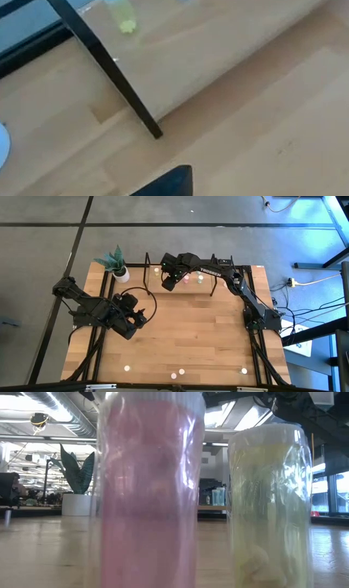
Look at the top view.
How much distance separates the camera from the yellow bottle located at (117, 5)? 40.7 centimetres
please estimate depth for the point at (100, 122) 44.3 centimetres
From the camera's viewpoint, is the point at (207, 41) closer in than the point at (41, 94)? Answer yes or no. Yes
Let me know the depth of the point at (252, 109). 40.8 centimetres
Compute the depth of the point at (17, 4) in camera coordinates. 193.3 centimetres
